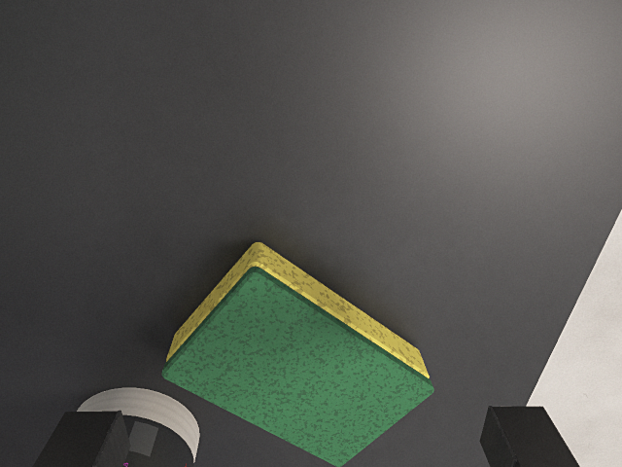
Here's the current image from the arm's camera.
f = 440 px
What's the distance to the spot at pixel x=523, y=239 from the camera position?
6.9 inches
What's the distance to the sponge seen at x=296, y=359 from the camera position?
6.5 inches
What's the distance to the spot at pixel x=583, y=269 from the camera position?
7.2 inches
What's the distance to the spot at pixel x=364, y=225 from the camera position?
6.6 inches
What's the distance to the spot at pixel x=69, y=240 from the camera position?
6.5 inches
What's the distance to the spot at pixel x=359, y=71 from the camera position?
5.6 inches
